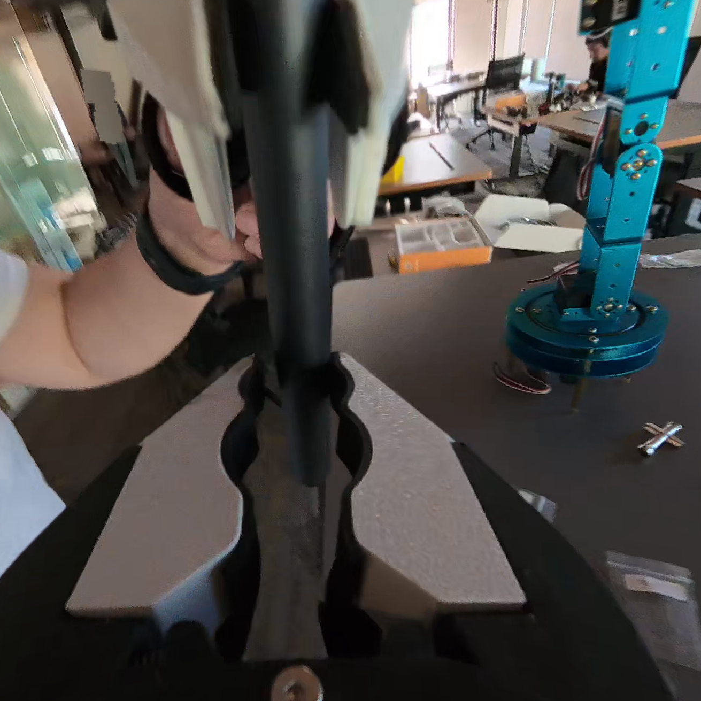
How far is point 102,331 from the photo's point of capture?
31.3 centimetres

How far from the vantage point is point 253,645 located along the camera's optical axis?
24.9cm

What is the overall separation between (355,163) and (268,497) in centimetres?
30.5

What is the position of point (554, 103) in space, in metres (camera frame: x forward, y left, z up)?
(3.857, -1.551, 1.896)

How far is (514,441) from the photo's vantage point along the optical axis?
0.385 m

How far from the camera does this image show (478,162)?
2.607 meters

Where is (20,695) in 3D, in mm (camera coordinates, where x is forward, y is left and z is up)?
(45, 41, -43)

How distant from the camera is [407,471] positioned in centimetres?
8.6

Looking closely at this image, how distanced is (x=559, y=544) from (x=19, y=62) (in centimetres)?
419.6

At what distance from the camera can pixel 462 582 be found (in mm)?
65

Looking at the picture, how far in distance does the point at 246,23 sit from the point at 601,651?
0.108m

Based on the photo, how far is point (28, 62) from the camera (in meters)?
3.037

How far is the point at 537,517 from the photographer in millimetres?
78

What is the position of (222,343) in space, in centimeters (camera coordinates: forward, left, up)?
(175.8, 55.2, 1.5)

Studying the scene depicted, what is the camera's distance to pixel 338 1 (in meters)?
0.076
